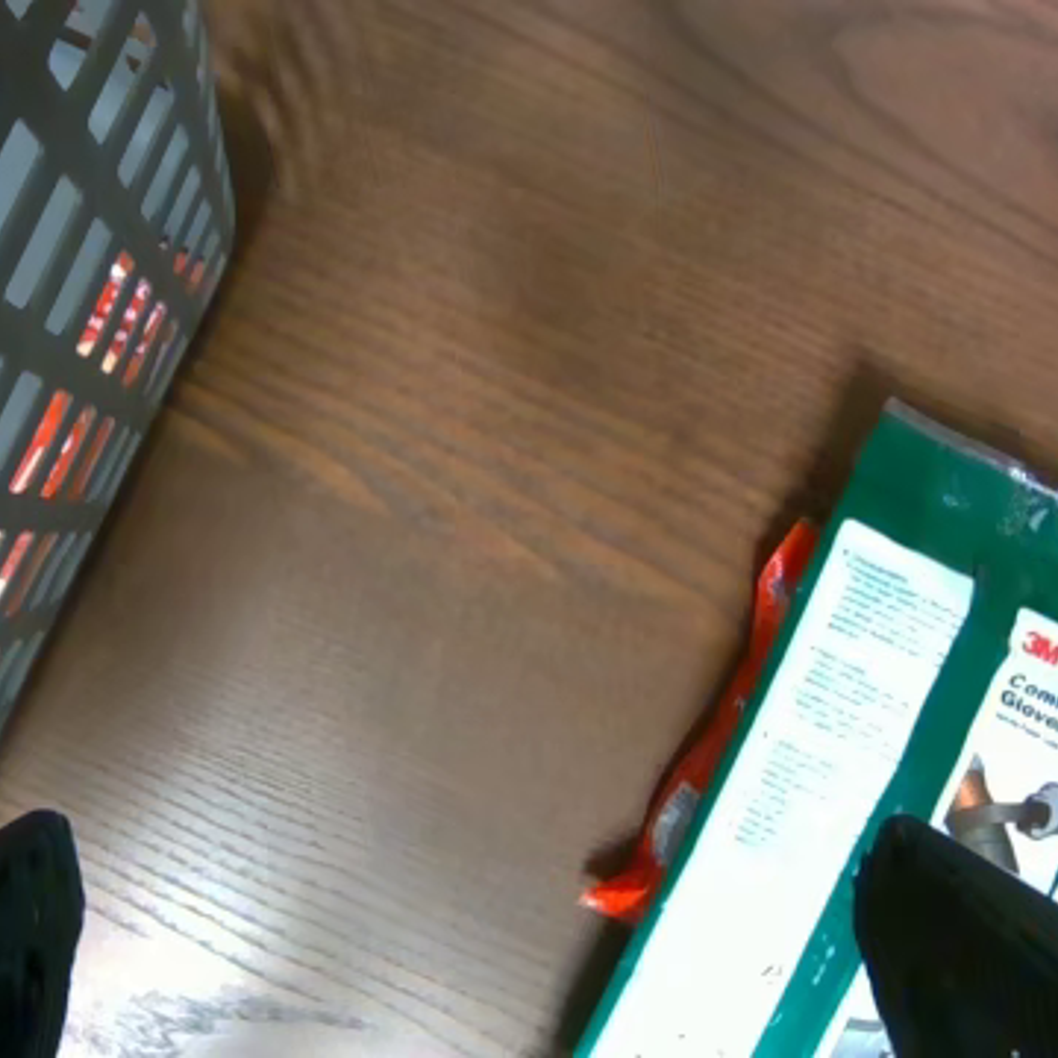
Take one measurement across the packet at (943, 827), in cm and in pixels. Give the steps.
Actual size ≈ 12.3 cm
Edges: (745, 732), (1055, 881)
Apparent size = sqrt((1055 - 745)^2 + (881 - 732)^2) = 344 px
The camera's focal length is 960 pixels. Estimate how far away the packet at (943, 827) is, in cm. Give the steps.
Depth = focal length * actual size / apparent size = 960 * 12.3 / 344 = 34.3 cm
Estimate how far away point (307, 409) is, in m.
0.371
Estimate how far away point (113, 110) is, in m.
0.192
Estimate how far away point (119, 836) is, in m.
0.359
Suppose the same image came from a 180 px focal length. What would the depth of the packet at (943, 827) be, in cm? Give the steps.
Depth = focal length * actual size / apparent size = 180 * 12.3 / 344 = 6.4 cm
